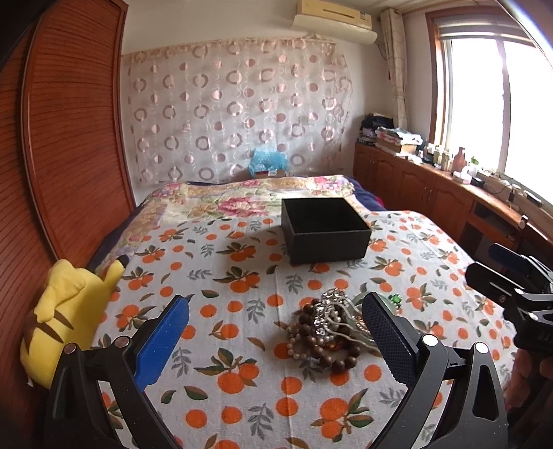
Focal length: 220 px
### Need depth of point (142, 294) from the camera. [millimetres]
259

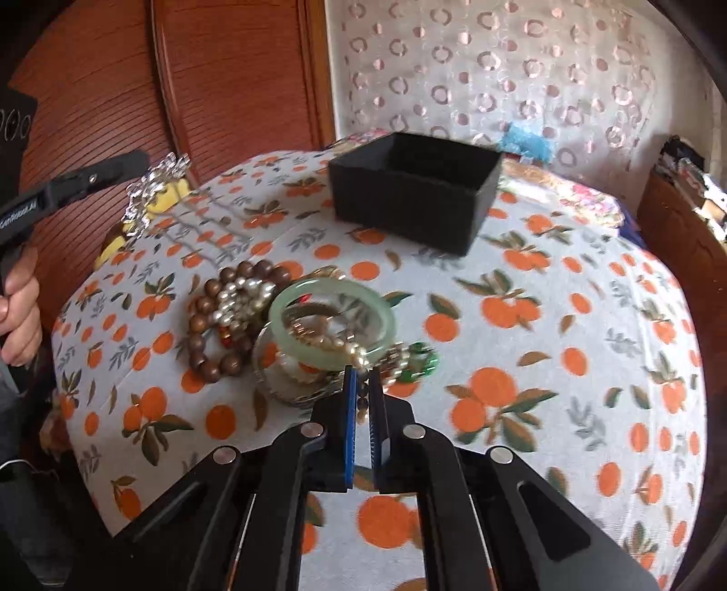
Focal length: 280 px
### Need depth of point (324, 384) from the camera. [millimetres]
141

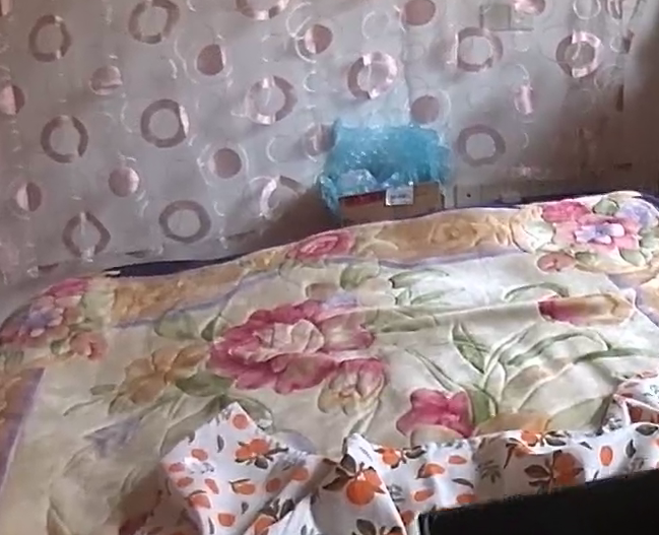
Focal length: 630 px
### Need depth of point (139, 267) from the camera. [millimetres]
1373

